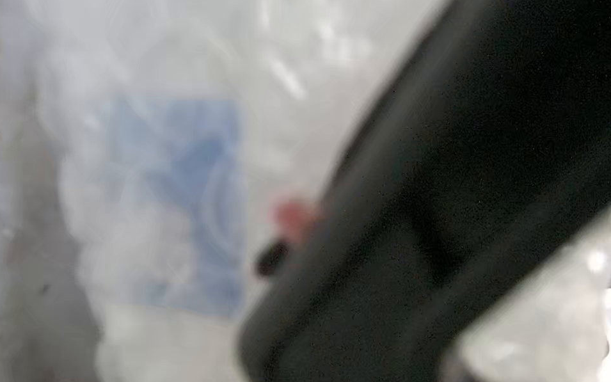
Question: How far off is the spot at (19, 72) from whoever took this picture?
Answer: About 0.071 meters

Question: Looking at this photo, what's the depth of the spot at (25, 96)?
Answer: About 0.071 meters

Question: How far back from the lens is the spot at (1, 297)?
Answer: About 0.069 meters

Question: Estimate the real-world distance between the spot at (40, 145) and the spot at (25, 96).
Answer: About 0.007 meters

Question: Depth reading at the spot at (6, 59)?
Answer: About 0.070 meters

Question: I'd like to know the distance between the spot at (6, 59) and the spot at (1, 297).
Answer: About 0.032 meters

